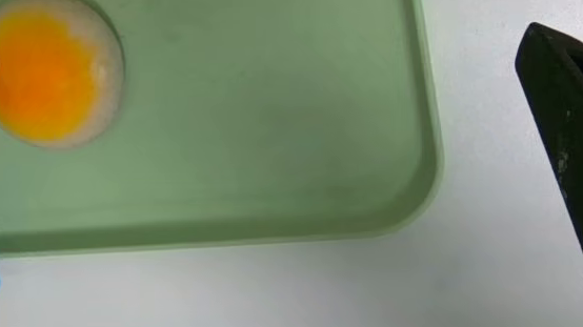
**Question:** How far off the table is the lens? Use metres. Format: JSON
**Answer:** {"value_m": 0.270}

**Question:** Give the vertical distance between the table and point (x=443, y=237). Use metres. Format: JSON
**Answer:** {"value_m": 0.000}

